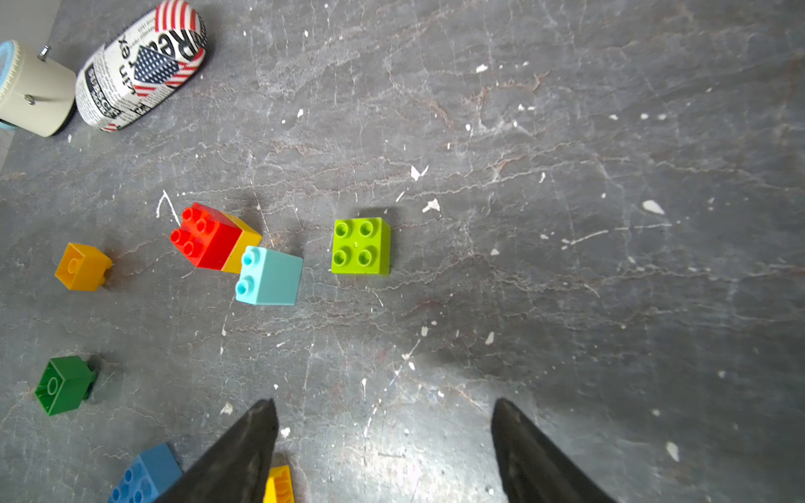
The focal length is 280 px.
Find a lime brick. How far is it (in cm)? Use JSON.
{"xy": [361, 246], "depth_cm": 16.7}
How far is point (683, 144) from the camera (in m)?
0.143
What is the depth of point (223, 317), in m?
0.217
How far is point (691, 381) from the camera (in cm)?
12.8
